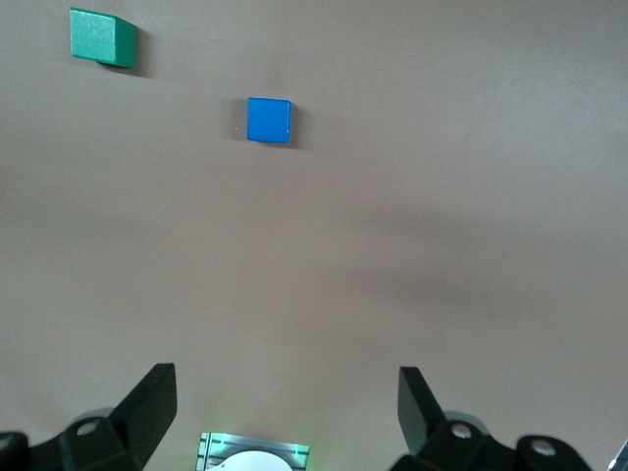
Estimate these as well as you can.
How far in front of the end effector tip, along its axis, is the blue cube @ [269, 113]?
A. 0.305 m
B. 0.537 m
A. 0.305 m
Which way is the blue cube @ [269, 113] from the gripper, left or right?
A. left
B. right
A. left
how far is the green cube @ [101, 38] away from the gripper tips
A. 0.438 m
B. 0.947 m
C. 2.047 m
A. 0.438 m
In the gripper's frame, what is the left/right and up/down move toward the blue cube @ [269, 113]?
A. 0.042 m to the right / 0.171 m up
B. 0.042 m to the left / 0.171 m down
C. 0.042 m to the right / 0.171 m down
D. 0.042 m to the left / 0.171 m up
D. 0.042 m to the left / 0.171 m up
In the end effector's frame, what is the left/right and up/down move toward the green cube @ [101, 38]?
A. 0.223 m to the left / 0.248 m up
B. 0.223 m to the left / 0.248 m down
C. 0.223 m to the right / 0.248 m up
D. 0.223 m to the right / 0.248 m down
A. 0.223 m to the left / 0.248 m up
